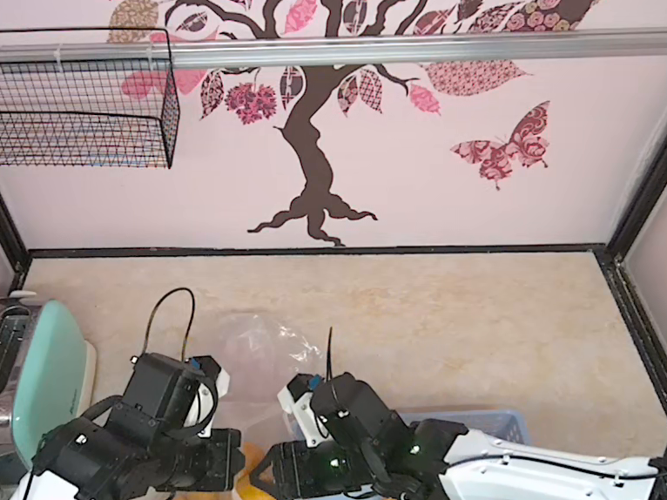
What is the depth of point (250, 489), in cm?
78.8
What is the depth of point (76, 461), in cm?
51.8
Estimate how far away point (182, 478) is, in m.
0.641
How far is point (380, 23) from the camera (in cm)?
94.1
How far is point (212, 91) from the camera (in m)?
1.022
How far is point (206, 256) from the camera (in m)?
1.233
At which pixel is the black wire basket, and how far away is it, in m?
(106, 113), 0.802 m
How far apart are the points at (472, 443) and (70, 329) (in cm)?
66.3
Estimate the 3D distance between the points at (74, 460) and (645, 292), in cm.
111.8
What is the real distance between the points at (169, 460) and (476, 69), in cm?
77.7
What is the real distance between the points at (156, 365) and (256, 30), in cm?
59.5
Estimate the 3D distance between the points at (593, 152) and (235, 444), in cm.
88.4
